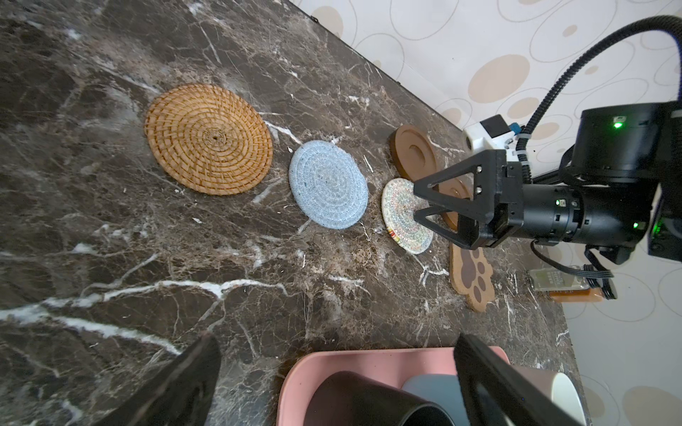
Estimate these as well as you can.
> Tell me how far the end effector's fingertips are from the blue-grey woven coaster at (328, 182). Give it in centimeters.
20.7 centimetres.
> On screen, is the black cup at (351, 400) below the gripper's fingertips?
Yes.
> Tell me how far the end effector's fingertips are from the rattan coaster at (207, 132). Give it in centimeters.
21.3 centimetres.
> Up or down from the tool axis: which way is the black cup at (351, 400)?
Down.
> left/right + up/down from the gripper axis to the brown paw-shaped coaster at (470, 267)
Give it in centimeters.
Right by 22.8 centimetres, down by 16.9 centimetres.
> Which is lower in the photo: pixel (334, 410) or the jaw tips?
Pixel (334, 410).
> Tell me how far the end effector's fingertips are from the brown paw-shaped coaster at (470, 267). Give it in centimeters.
38.4 centimetres.
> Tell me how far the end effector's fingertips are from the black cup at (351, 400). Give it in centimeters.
12.3 centimetres.
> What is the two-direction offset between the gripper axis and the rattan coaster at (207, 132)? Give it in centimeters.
Left by 11.8 centimetres, up by 5.1 centimetres.
